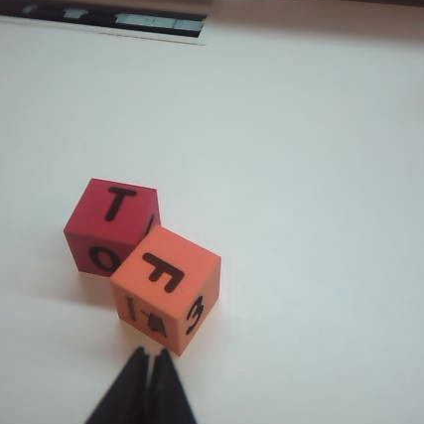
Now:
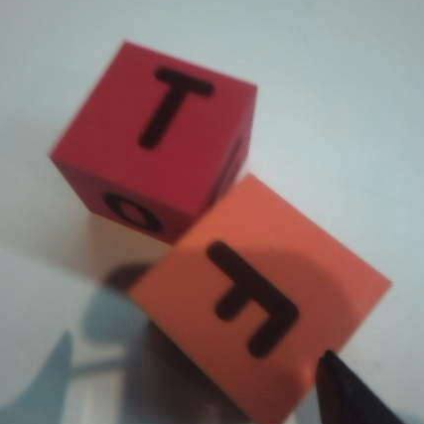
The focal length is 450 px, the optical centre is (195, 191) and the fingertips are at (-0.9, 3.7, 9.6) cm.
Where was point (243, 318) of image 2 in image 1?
[161, 279]
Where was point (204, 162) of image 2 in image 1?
[136, 223]
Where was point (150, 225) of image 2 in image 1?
[113, 262]
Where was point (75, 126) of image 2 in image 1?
[74, 216]
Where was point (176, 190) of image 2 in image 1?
[125, 235]
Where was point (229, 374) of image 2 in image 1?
[157, 300]
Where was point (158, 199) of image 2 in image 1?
[118, 240]
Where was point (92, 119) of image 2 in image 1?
[82, 212]
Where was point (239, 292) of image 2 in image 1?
[158, 270]
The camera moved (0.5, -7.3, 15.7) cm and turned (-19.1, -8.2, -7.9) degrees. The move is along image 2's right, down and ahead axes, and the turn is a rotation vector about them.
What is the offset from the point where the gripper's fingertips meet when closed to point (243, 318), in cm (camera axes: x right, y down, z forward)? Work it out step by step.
Same point in image 1: (161, 279)
Lens distortion: small
Without the rotation = (161, 279) rotated by (19.1, 8.2, 7.9) degrees = (225, 127)
Parallax in y = 127 - 318 = -191 px
Pixels from centre = 127 - 191 = -64 px
Depth = (focal length * move down - pixels from centre * move ahead) / parallax = (450 * (-7.3) - (-64) * 15.7) / (-191) = (-3285 - (-1004.8)) / (-191) = -2280.2 / (-191) = 11.9 cm
Right of the camera = (x - centre x) * depth / focal length = (243 - 195) * 11.9 / 450 = 1.3 cm
Down from the camera = (y - centre y) * depth / focal length = (318 - 191) * 11.9 / 450 = 3.4 cm
From the fingertips = (right, down, depth) - fingertips = (1.3, 3.4, 11.9) - (-0.9, 3.7, 9.6) = (2.2, -0.3, 2.3) cm
Would closing now pinch that exact spot? no
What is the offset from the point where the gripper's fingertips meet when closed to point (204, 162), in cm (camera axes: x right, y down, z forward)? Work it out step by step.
Same point in image 1: (136, 223)
Lens distortion: small
Without the rotation = (136, 223) rotated by (19.1, 8.2, 7.9) degrees = (207, 67)
Parallax in y = 67 - 162 = -95 px
Pixels from centre = 67 - 191 = -124 px
Depth = (focal length * move down - pixels from centre * move ahead) / parallax = (450 * (-7.3) - (-124) * 15.7) / (-95) = (-3285 - (-1946.8)) / (-95) = -1338.2 / (-95) = 14.1 cm
Right of the camera = (x - centre x) * depth / focal length = (204 - 195) * 14.1 / 450 = 0.3 cm
Down from the camera = (y - centre y) * depth / focal length = (162 - 191) * 14.1 / 450 = -0.9 cm
From the fingertips = (right, down, depth) - fingertips = (0.3, -0.9, 14.1) - (-0.9, 3.7, 9.6) = (1.2, -4.6, 4.5) cm
Would closing now pinch that exact spot? no
